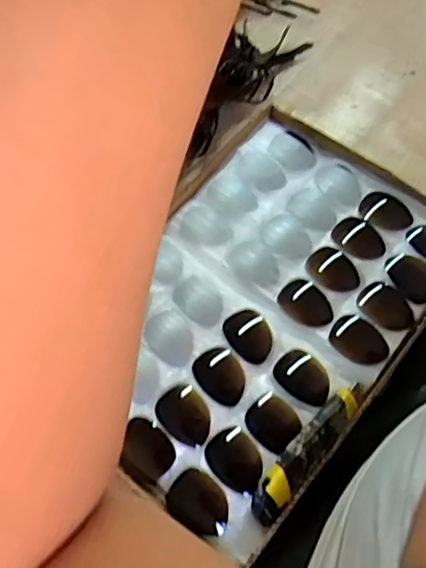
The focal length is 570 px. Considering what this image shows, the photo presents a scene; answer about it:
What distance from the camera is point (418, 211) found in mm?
639

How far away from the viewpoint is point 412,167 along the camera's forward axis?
71.0 cm

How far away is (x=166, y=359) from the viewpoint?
600 millimetres

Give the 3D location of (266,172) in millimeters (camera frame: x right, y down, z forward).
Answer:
(65, -136, 678)

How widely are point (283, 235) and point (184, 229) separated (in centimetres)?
11.5

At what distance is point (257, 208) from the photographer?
669 mm

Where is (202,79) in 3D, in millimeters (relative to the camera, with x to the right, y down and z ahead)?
(-2, -42, 112)

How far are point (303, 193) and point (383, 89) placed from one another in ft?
0.803

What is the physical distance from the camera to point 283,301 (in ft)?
2.123

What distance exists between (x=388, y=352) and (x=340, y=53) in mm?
462

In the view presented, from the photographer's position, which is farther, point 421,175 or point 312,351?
point 421,175

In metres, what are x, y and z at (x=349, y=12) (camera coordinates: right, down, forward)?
(0.206, -0.410, 0.814)

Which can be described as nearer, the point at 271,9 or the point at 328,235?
the point at 328,235

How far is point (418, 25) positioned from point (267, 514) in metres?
0.708

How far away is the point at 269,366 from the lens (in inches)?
23.23

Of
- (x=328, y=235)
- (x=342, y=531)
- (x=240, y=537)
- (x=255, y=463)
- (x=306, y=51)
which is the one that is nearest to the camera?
(x=342, y=531)

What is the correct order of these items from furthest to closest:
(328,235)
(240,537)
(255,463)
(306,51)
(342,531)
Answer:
(306,51), (328,235), (255,463), (240,537), (342,531)

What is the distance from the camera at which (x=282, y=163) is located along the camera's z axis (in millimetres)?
683

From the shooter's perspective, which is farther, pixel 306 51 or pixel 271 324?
pixel 306 51

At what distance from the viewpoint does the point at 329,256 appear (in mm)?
648

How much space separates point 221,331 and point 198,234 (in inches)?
4.77

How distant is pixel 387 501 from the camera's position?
0.450m

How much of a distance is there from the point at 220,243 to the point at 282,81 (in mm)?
290
